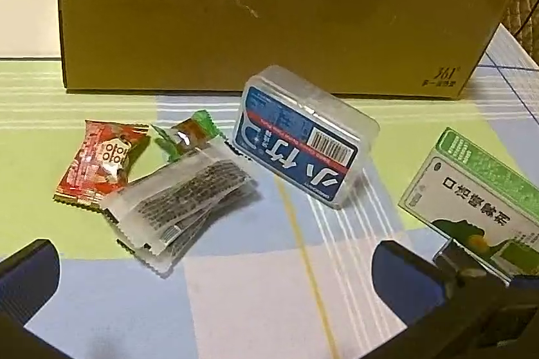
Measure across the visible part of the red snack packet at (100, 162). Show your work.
Physical span ~ 3.3 cm
Edges: (77, 152), (127, 174)
Span in pixels = sqrt((127 - 77)**2 + (174 - 152)**2) = 55 px
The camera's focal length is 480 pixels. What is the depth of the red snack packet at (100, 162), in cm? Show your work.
Depth = focal length * physical span / span in pixels = 480 * 3.3 / 55 = 28.8 cm
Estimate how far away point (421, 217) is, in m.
0.30
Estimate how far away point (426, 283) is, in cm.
10.0
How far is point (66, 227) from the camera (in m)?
0.26
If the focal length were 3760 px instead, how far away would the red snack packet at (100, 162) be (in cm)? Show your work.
Depth = focal length * physical span / span in pixels = 3760 * 3.3 / 55 = 225.6 cm
